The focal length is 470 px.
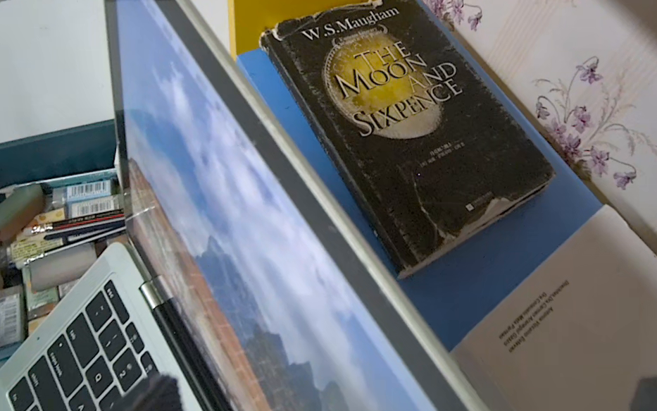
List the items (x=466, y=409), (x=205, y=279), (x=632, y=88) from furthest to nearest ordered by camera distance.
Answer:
1. (x=632, y=88)
2. (x=205, y=279)
3. (x=466, y=409)

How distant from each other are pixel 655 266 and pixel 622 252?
25 mm

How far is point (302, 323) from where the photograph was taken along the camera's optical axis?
162mm

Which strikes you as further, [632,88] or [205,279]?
[632,88]

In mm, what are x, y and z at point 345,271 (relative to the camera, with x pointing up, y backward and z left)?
(-15, -128, -5)

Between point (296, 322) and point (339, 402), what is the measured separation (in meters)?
0.03

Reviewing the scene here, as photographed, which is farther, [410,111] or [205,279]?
[410,111]

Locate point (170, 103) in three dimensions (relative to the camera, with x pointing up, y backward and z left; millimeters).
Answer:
(38, -191, 60)

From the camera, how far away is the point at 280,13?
0.38m

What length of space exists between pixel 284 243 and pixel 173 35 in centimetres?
7.9

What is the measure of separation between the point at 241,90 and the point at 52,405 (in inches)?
10.48

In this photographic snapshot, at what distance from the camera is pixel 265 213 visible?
0.512 ft

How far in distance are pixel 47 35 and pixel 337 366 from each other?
0.56m

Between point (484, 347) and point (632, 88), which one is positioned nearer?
point (484, 347)

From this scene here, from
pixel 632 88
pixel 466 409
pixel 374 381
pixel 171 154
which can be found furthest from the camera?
pixel 632 88

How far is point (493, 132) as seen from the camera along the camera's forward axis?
364 mm

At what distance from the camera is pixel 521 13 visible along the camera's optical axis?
1.377ft

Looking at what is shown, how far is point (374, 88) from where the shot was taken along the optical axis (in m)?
0.37

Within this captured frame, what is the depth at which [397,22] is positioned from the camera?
0.41m

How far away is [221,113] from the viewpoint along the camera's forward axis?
0.16 meters

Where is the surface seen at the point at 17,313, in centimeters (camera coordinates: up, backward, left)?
(-7.1, -40.9, 22.9)

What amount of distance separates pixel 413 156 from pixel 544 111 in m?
0.19

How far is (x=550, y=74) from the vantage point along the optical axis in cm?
42.1
